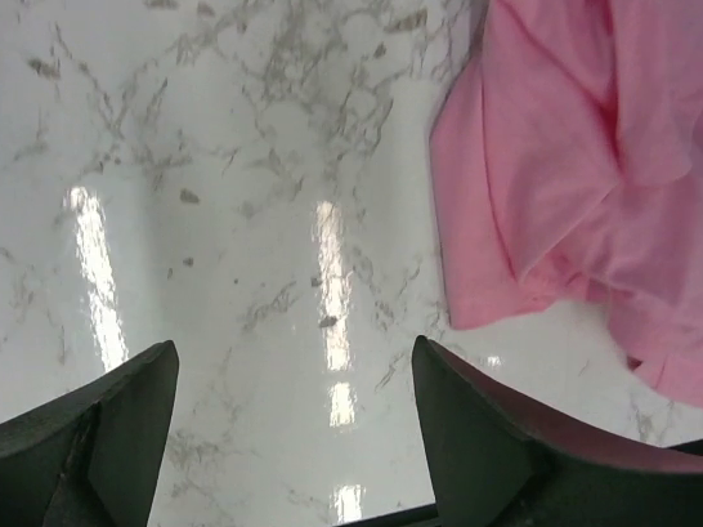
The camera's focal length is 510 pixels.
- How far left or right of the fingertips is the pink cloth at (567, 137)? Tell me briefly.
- Close to 14.0 centimeters right.
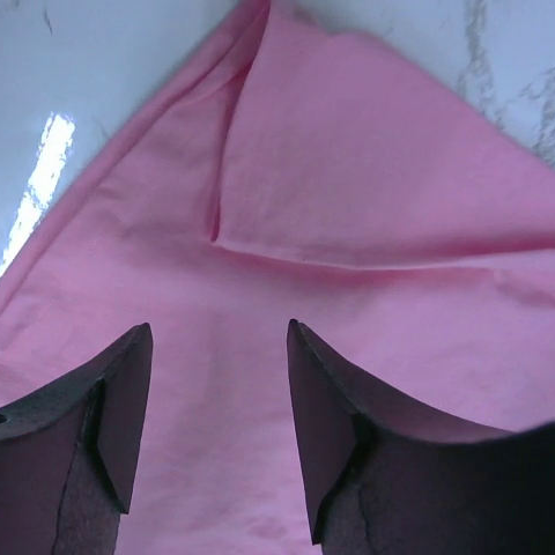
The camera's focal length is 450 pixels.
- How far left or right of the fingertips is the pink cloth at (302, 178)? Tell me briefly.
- Close to 4.1 centimeters right.
